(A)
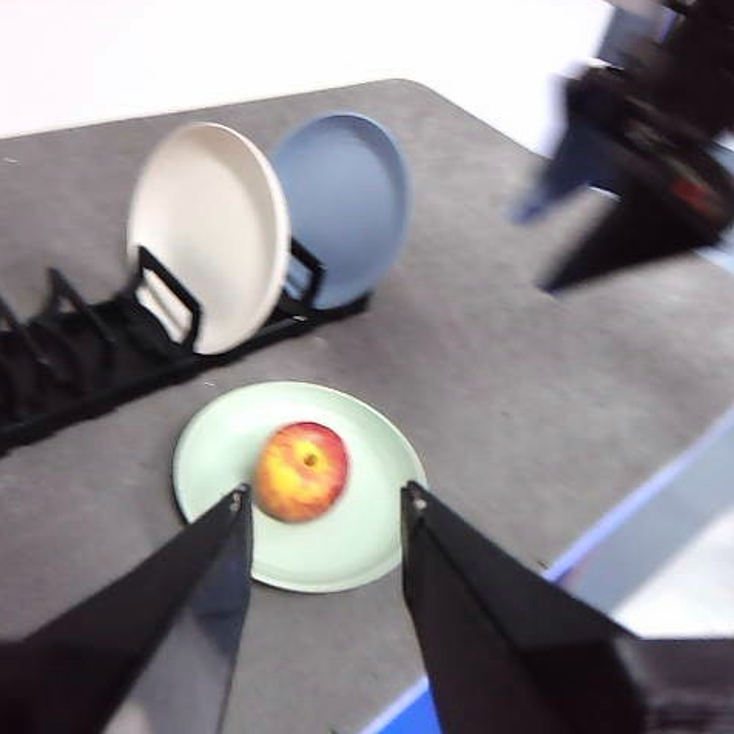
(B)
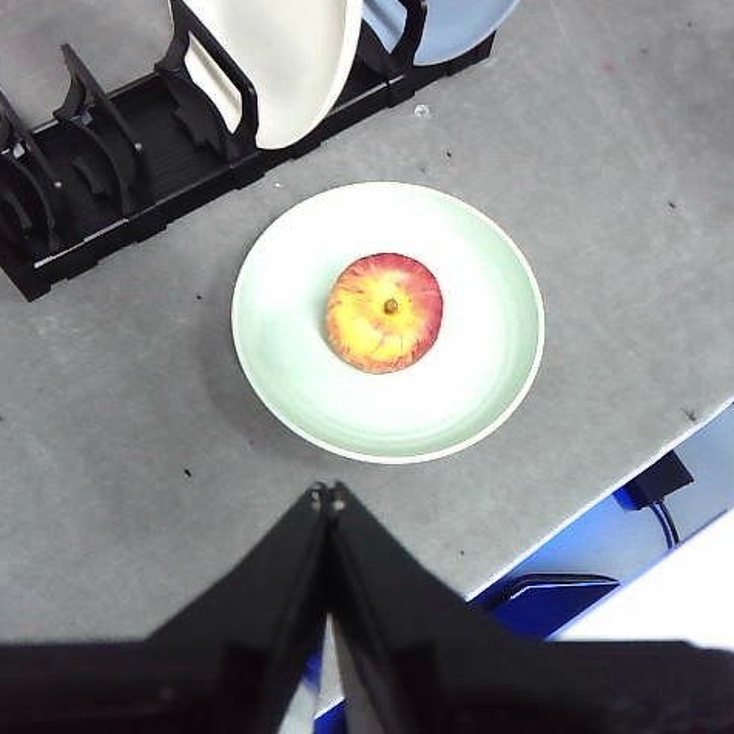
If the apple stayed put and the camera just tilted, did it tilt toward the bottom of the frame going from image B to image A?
No
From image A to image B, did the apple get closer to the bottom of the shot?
No
